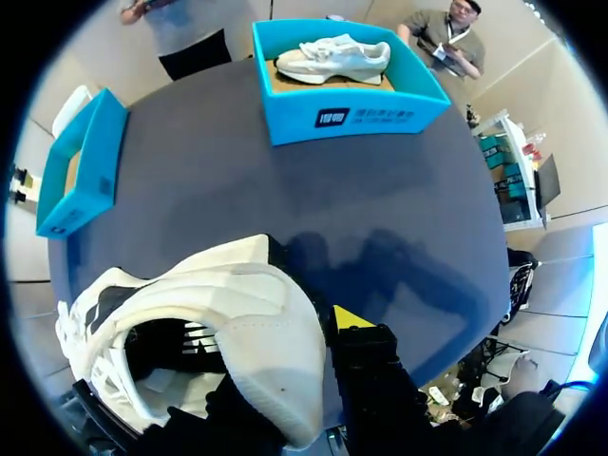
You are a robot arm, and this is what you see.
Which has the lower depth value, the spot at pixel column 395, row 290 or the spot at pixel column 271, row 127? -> the spot at pixel column 271, row 127
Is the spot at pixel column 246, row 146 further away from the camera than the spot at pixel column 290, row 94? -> yes
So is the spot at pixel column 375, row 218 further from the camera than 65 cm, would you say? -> no
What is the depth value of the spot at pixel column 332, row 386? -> around 32 cm
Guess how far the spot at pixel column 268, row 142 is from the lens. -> around 35 cm
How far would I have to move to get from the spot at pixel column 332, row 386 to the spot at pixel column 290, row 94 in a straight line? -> around 52 cm
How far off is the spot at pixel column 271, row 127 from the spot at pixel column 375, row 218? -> around 25 cm
